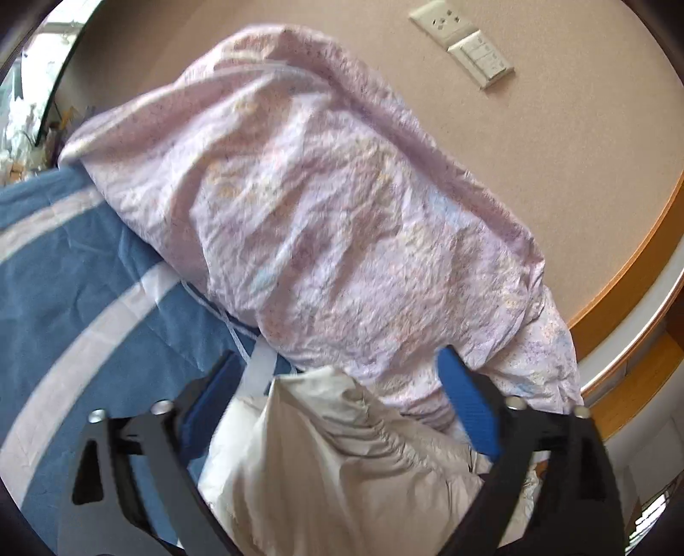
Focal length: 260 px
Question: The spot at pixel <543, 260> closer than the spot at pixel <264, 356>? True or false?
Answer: False

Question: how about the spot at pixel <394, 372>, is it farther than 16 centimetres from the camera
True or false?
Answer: True

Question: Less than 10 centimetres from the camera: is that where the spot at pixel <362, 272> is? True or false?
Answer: False

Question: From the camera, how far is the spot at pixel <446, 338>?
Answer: ~27.3 centimetres

